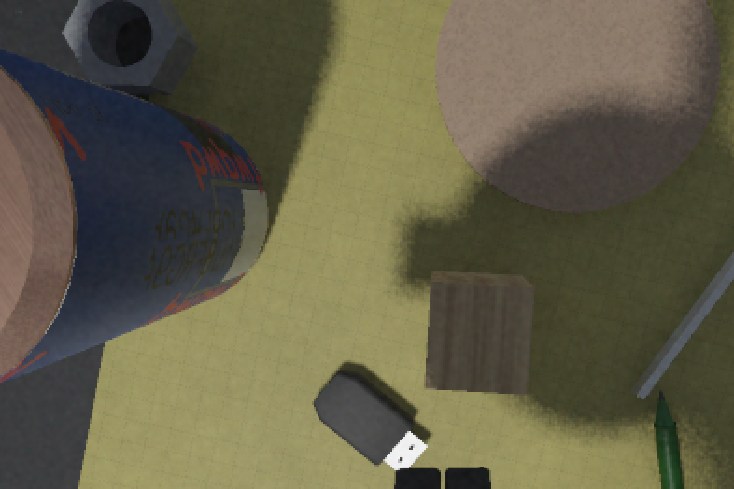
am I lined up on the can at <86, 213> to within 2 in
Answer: No.
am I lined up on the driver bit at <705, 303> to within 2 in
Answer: No.
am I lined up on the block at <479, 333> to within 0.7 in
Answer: No.
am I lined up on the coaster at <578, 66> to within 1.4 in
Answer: No.
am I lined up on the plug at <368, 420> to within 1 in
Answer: No.
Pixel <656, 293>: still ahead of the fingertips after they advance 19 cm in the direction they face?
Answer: No.
